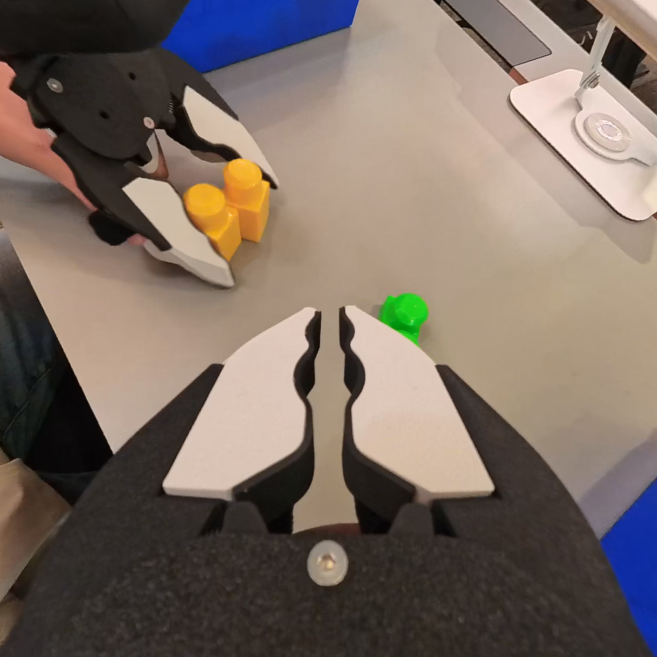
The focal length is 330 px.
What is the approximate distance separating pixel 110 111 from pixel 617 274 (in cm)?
45.2

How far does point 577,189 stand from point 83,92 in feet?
1.523

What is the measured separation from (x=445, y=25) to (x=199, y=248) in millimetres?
495

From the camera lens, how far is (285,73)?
1.208ft

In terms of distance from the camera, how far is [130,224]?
196 millimetres

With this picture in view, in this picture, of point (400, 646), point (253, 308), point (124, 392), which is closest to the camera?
point (400, 646)

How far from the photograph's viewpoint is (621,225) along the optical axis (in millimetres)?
371

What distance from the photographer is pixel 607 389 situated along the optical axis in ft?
0.945

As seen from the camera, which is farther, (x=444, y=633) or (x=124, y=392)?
(x=124, y=392)

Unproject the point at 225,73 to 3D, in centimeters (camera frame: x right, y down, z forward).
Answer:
(-10.8, -26.7, 35.2)

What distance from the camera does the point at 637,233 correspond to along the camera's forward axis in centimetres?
37.0

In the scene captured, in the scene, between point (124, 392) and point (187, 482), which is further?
point (124, 392)

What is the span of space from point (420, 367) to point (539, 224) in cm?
34.5

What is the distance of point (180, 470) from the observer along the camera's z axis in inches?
2.60

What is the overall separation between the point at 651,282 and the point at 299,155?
0.389m

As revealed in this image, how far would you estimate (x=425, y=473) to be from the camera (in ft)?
0.213

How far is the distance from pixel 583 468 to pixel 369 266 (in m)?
0.237

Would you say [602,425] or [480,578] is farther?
[602,425]

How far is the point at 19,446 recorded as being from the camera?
0.389 meters

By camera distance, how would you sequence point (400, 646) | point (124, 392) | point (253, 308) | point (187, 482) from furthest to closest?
point (253, 308)
point (124, 392)
point (187, 482)
point (400, 646)

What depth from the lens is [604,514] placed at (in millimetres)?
246

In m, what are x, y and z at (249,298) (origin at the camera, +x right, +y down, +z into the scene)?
(-0.063, -0.023, 0.263)

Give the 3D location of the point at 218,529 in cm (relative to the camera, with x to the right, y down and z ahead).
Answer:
(-2.0, 3.7, 6.0)
